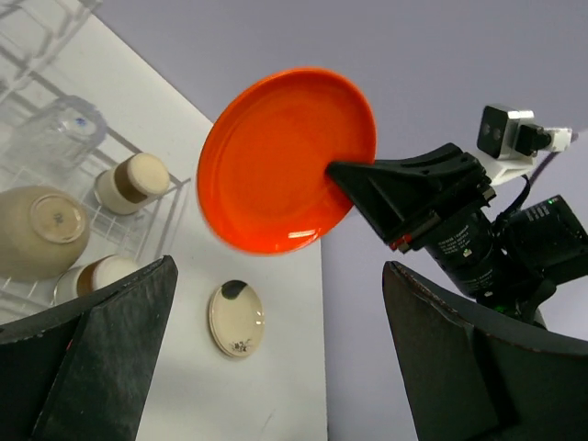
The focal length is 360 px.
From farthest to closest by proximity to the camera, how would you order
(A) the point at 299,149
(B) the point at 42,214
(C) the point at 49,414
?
(B) the point at 42,214, (A) the point at 299,149, (C) the point at 49,414

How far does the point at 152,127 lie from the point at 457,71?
65.4 cm

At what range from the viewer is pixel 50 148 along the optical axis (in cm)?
44.5

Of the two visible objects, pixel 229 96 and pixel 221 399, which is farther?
pixel 229 96

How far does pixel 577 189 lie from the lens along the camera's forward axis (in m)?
0.88

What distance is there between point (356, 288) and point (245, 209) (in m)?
0.86

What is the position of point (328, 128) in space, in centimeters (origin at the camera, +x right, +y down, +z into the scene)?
(2.8, -7.4, 28.1)

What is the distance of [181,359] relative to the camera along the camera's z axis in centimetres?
61.0

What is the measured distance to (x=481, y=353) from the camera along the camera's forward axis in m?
0.07

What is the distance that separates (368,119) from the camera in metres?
0.28

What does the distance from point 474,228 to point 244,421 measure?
57.9 centimetres

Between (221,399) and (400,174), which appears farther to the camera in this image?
(221,399)

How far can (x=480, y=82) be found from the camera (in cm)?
78.7

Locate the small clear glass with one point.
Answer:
(54, 133)

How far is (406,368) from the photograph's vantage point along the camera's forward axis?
0.12 m

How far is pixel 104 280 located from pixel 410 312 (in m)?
0.39

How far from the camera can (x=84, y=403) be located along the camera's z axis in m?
0.09

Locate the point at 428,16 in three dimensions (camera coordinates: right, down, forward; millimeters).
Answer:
(258, -392, 675)
